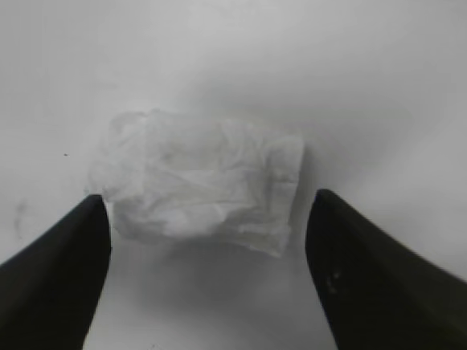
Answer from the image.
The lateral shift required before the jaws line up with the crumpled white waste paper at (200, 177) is 0.3cm to the left.
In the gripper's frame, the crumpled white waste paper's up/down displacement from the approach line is 0.9cm up.
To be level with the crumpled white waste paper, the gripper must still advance 1.5cm.
